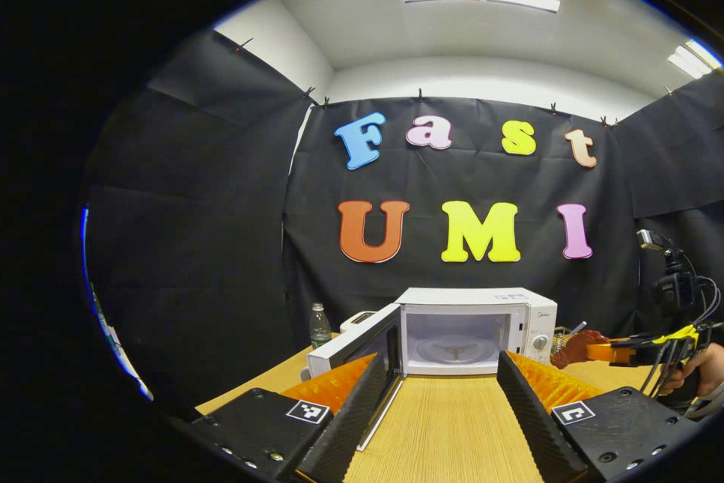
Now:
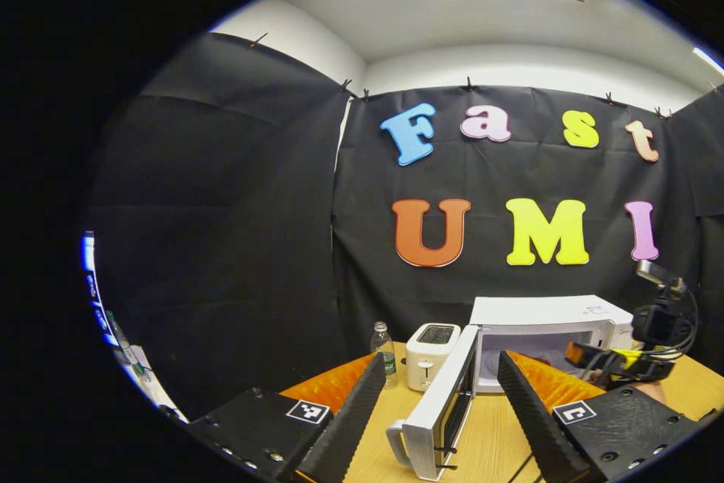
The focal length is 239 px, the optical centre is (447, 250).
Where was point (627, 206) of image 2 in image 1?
[559, 208]
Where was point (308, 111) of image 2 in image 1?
[272, 116]
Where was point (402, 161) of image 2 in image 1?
[350, 165]
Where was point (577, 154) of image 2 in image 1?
[513, 161]
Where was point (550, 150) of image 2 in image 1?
[487, 158]
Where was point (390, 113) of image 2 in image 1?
[345, 121]
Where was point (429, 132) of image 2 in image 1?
[377, 140]
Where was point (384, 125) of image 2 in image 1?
[338, 132]
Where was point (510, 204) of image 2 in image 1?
[446, 206]
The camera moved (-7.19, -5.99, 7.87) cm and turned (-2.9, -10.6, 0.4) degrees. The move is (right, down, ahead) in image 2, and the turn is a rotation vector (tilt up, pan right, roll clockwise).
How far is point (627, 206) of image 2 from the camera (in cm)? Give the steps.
Same point in image 1: (559, 208)
Lens distortion: too large to triangulate
Depth by eye ≈ 78.9 cm
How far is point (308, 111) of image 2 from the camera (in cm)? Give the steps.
Same point in image 1: (272, 116)
Lens distortion: too large to triangulate
Depth by eye ≈ 69.0 cm
